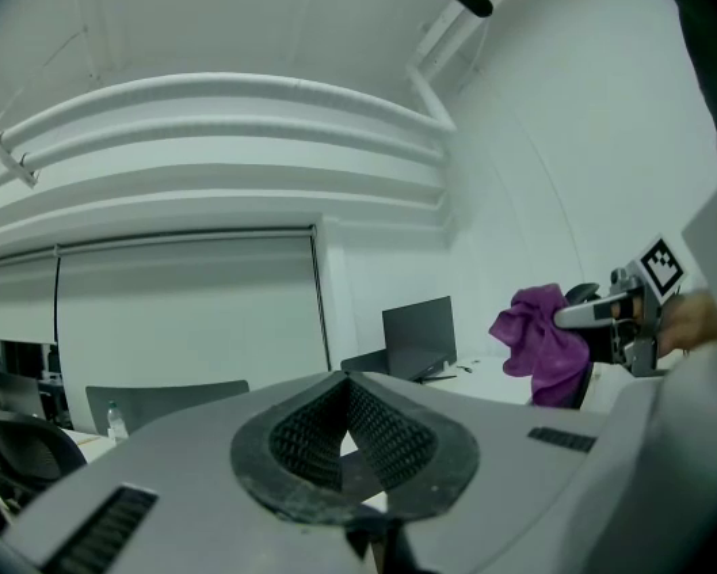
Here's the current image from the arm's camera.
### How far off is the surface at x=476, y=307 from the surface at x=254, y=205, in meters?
1.607 meters

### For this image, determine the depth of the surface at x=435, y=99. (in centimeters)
93.3 centimeters

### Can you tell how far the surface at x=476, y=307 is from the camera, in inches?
55.8 inches

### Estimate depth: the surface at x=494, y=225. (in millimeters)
1254 millimeters

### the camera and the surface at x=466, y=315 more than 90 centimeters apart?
Yes

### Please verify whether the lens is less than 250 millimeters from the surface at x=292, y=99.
No

